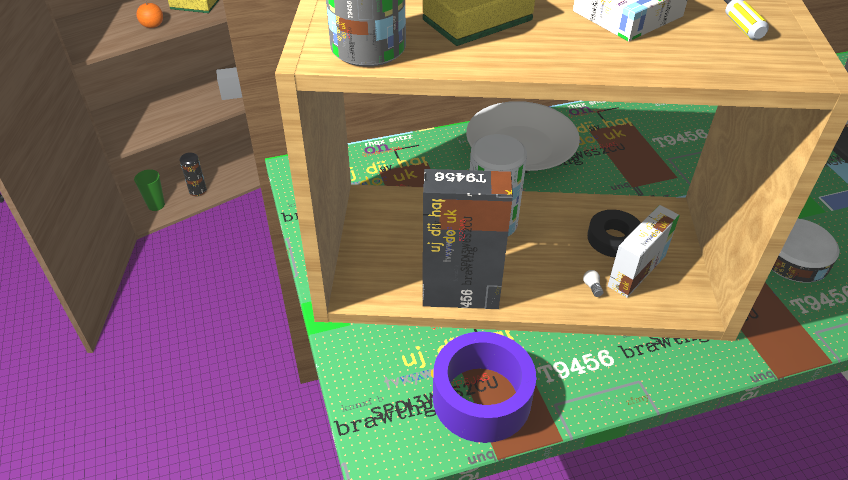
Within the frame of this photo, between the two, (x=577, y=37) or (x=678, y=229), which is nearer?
(x=577, y=37)

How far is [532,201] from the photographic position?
3.216ft

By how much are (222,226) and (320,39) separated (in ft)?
5.223

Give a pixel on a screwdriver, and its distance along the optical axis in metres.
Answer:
(747,19), 0.655 metres

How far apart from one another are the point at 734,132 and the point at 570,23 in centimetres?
27.1

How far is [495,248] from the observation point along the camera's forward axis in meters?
0.778

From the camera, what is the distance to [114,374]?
1800 mm

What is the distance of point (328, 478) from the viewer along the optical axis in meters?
1.614

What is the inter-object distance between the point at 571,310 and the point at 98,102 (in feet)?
5.539

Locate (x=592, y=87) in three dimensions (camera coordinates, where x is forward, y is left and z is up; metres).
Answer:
(0.611, -0.140, 0.127)

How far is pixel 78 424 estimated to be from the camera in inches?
67.06

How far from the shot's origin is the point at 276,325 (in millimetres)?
1908

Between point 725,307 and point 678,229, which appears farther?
point 678,229

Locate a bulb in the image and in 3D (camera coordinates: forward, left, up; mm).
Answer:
(593, 282), at (860, -198, -50)

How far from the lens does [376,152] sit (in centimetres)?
107.6

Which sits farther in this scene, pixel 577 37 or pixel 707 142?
pixel 707 142

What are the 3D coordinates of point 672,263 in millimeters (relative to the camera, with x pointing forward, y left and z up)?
(903, -305, -29)

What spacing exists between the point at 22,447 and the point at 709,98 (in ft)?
5.441

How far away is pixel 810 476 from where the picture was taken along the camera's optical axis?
162.5cm
